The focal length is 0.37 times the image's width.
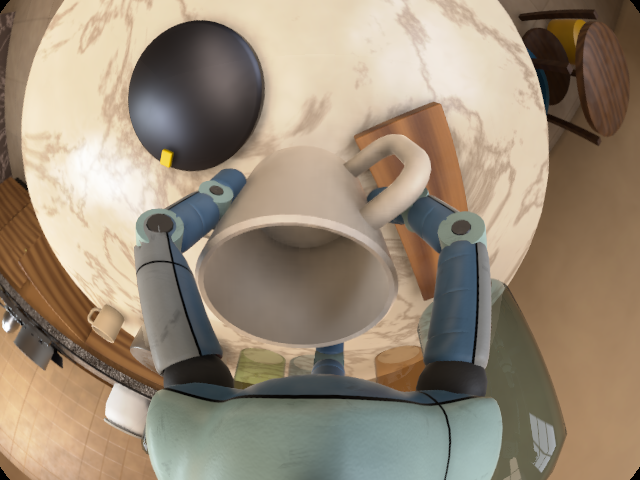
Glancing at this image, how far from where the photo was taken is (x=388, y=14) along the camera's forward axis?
0.490ft

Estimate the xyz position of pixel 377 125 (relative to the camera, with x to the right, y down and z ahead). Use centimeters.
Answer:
(6.0, -11.9, 22.2)

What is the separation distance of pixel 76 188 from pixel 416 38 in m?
0.574

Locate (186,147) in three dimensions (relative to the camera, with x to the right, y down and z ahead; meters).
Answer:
(-0.153, -0.106, 0.227)

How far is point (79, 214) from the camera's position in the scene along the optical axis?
11.93 inches

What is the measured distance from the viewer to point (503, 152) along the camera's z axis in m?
0.227

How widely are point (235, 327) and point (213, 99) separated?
0.217m

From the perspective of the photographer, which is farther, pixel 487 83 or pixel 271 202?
pixel 487 83

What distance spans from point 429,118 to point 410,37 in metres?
0.090

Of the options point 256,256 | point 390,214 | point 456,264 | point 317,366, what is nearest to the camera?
point 456,264

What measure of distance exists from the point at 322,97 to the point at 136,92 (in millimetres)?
221

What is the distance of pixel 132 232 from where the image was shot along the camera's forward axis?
327 mm

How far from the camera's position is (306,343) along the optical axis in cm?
12.6

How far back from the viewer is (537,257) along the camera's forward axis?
2.709 ft

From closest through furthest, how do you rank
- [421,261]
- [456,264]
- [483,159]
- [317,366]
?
[456,264], [317,366], [483,159], [421,261]

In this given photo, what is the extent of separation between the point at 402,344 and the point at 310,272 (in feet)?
1.543

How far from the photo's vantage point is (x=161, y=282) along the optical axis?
2.10 inches

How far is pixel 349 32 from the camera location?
166mm

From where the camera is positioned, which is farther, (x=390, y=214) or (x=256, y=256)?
(x=256, y=256)

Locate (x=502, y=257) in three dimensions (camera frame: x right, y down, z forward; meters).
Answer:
(0.329, 0.032, 0.337)

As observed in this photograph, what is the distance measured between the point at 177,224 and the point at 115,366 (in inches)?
62.88

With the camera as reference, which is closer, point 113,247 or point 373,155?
point 373,155

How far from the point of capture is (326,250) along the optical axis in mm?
182
